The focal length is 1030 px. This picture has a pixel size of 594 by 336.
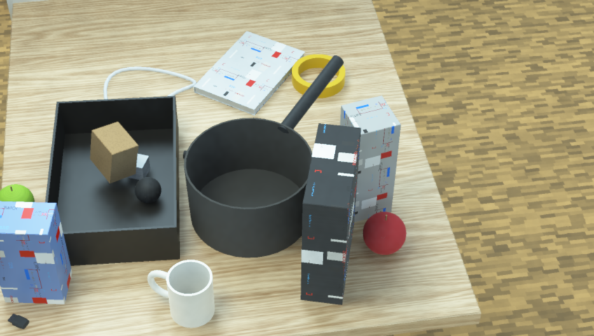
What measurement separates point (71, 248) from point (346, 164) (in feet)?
1.457

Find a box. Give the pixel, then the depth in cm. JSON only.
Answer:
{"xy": [374, 154], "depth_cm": 156.1}

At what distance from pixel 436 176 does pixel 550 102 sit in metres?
0.476

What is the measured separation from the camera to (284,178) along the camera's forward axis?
1.720 m

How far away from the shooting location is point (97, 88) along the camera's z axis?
1.882m

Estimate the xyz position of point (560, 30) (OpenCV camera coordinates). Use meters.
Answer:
(0.831, -0.434, 3.252)

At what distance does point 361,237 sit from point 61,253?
0.464 meters

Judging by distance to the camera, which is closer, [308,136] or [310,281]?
[310,281]

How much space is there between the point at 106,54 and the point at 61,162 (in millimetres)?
304

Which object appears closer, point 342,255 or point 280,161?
point 342,255

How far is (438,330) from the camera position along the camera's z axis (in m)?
2.432

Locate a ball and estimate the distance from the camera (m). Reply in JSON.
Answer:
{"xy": [148, 190], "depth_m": 1.648}

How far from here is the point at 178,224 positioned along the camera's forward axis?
1.604 metres

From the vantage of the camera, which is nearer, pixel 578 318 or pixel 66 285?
pixel 66 285

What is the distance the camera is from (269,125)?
1.662 m

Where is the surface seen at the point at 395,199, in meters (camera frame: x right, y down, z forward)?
(0.162, 0.051, 1.695)

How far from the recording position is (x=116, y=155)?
162.4cm

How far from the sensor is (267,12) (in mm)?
2049

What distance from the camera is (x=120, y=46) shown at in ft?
6.460
